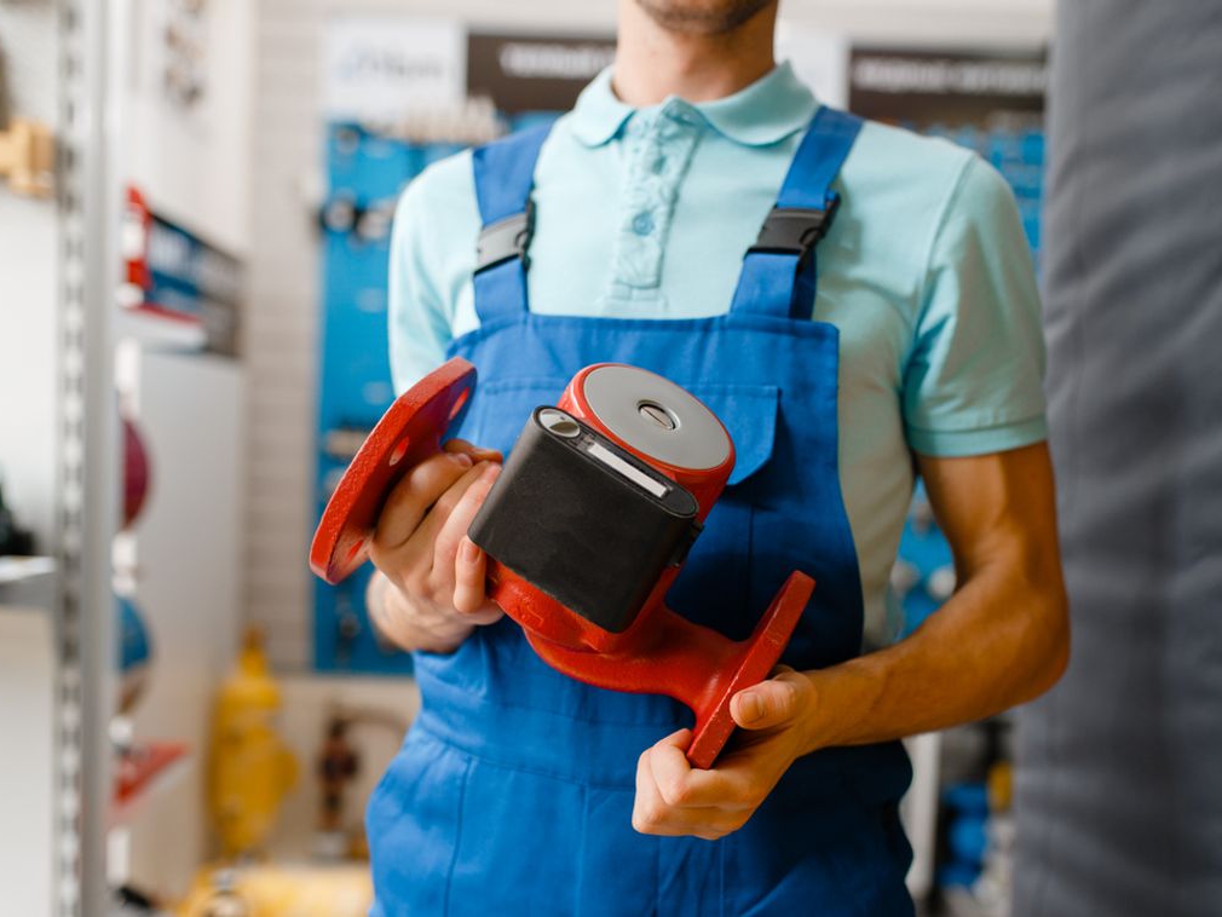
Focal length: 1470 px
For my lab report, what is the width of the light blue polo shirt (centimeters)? 47.2 centimetres
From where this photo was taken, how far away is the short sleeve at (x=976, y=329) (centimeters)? 104.9 centimetres
